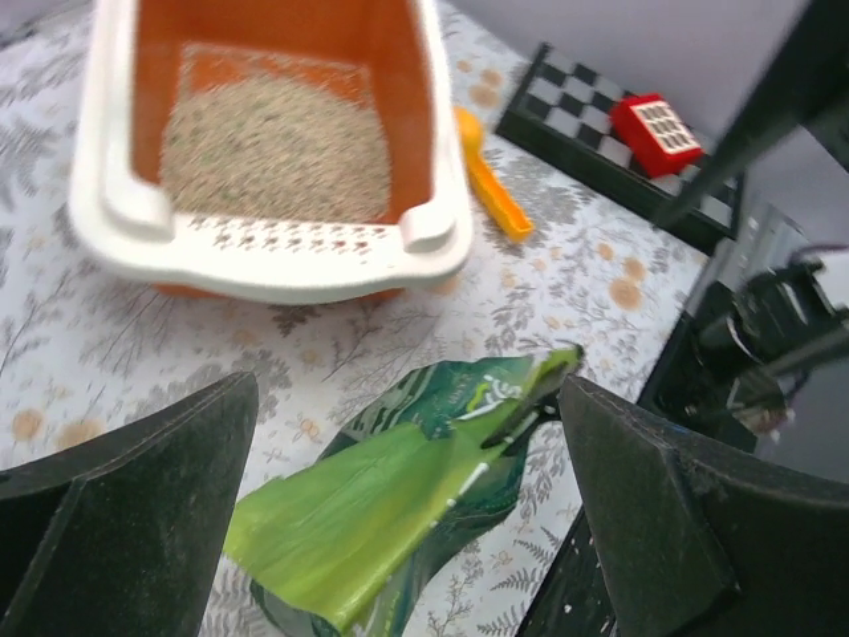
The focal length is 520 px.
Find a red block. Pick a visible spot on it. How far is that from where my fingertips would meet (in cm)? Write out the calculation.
Where the fingertips would meet: at (409, 386), depth ≈ 14.9 cm
Red block: at (661, 126), depth ≈ 60.9 cm
Ahead = object depth - fingertip depth = 60.9 - 14.9 = 46.0 cm
Right of the fingertips ≈ 29.3 cm
Down from the fingertips ≈ -25.0 cm
Total distance = sqrt(ahead^2 + right^2 + down^2) = sqrt(46.0^2 + 29.3^2 + (-25.0)^2) = 60.0 cm
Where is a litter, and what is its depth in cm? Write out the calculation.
Position in the image: (272, 143)
Edge pixels: (165, 139), (386, 152)
Size in pixels = sqrt((386 - 165)^2 + (152 - 139)^2) = 221 px
Actual size ≈ 21.6 cm
Distance = focal length * actual size / size in pixels = 520 * 21.6 / 221 = 50.8 cm
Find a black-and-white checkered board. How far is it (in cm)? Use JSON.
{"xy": [597, 126], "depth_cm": 63.1}
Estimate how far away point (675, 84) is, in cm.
66.7
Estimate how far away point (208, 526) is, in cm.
11.6
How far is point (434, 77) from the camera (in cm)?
40.2
